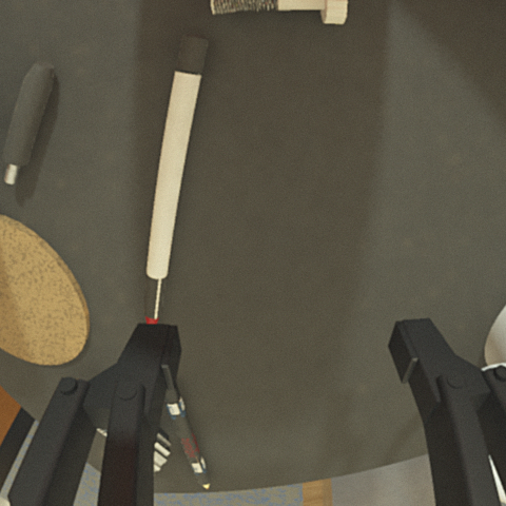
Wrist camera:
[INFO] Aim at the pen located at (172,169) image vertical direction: up
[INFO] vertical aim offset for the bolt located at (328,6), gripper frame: 8.6 cm up
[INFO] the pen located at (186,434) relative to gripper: 4.7 cm to the left, 12.4 cm down, 3.8 cm forward
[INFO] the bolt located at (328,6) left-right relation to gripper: right
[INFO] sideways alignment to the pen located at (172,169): 3.7 cm to the left
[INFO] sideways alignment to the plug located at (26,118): 9.0 cm to the left
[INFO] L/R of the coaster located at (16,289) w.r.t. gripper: left
